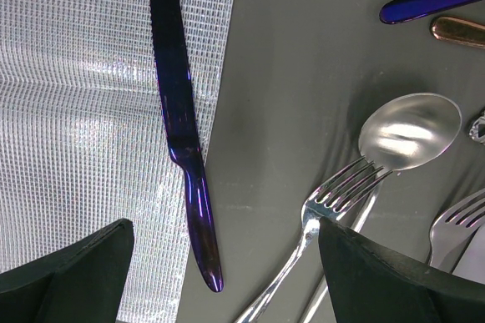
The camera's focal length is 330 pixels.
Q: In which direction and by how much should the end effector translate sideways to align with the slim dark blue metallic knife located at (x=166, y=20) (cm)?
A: left 3
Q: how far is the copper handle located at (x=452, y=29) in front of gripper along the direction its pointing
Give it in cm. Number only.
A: 9
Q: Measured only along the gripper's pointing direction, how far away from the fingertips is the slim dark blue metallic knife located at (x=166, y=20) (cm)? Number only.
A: 9
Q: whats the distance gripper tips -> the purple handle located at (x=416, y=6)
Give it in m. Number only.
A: 0.14
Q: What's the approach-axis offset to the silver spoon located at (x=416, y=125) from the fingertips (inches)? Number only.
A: 2
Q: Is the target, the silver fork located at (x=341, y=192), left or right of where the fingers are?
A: right
